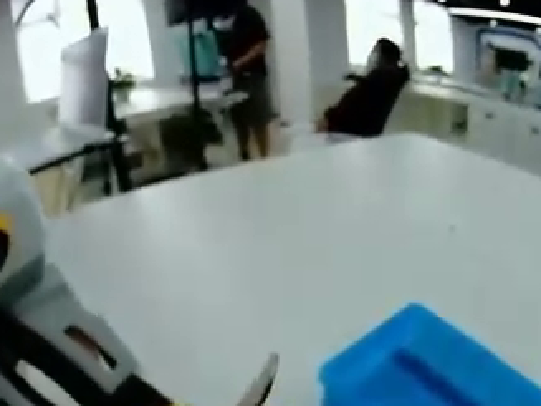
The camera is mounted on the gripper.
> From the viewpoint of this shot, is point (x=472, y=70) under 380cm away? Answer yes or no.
No.
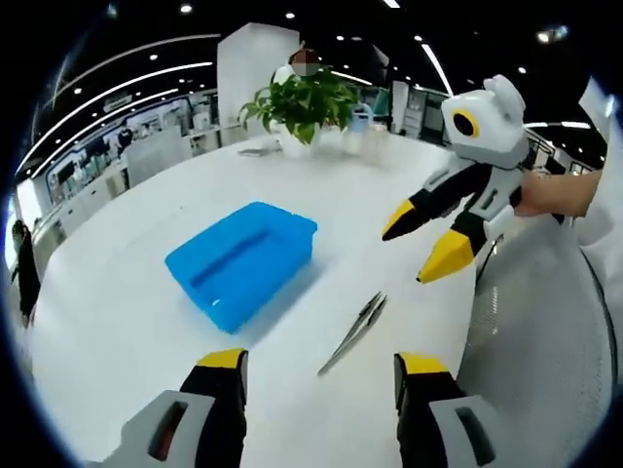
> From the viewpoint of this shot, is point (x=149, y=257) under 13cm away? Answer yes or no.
No.
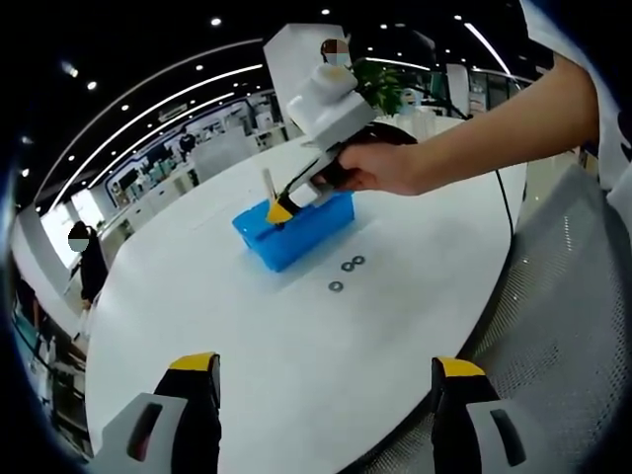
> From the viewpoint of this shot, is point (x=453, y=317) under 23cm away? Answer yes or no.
Yes.
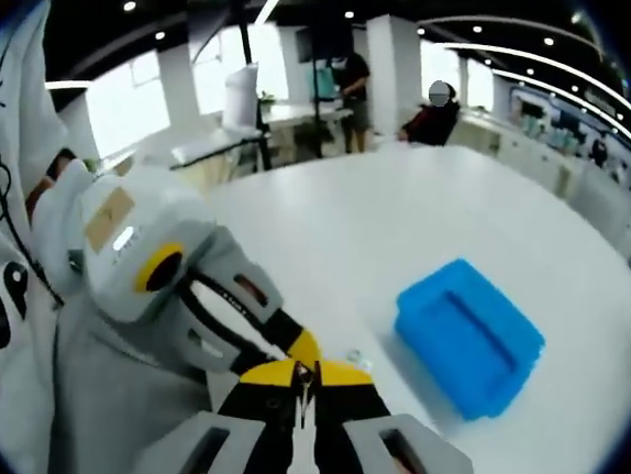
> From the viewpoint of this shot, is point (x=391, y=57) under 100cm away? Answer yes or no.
No.
